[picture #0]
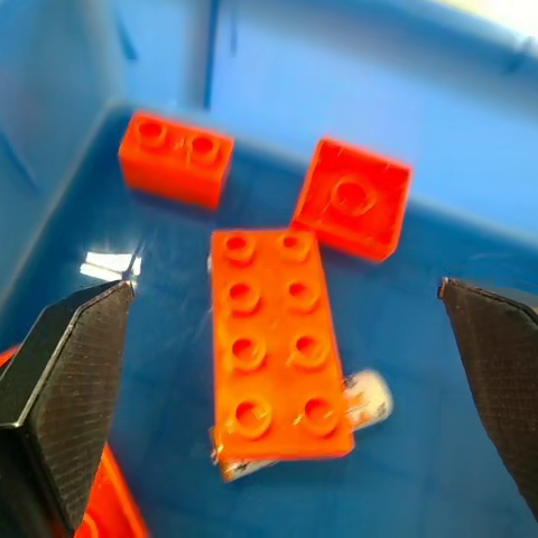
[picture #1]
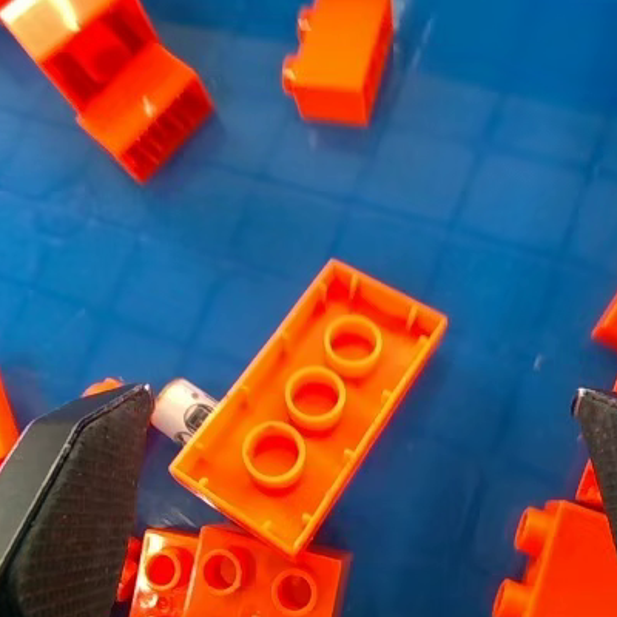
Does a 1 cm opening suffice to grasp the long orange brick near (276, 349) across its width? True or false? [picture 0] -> false
